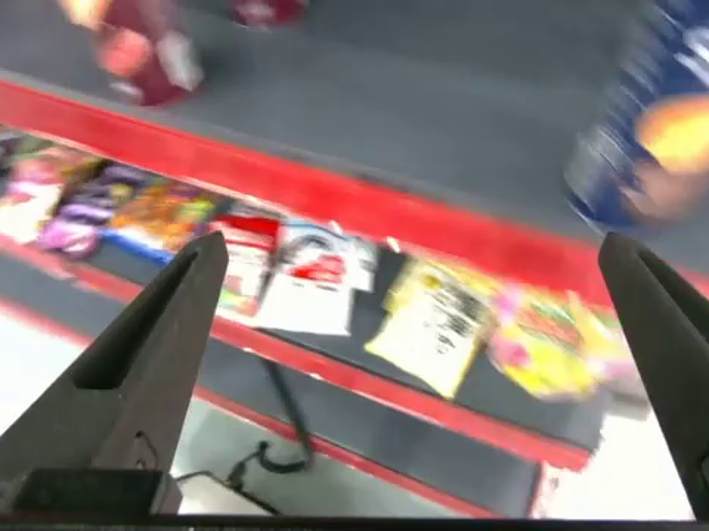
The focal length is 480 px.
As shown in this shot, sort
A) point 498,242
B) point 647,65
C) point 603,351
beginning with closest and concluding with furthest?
point 647,65 < point 498,242 < point 603,351

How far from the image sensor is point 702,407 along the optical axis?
8.2 cm

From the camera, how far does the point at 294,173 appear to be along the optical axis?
347 mm

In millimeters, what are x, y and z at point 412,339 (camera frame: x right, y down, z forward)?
(82, 106, 691)

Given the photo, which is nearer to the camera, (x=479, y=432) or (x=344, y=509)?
(x=479, y=432)

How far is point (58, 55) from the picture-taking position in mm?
453

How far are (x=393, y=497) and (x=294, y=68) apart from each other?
3.111 ft

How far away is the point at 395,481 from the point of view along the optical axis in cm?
101.5

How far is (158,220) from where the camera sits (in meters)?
0.839

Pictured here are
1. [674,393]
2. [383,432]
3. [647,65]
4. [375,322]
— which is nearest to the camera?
[674,393]

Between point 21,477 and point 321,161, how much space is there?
0.299 metres

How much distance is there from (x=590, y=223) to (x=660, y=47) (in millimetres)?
113

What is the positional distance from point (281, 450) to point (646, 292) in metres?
1.144

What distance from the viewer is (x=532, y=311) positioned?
575 mm

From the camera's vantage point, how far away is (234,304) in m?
0.765

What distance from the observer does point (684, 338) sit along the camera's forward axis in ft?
0.285

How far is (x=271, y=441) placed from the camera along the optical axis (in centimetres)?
114.9

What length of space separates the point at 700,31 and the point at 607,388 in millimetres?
565

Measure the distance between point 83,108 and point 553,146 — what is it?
36.8cm

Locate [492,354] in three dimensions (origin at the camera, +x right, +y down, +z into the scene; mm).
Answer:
(191, 124, 672)

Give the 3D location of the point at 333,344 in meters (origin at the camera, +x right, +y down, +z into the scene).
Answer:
(-0.032, 0.117, 0.724)

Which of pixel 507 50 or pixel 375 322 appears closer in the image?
pixel 507 50

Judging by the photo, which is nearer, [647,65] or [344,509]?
[647,65]
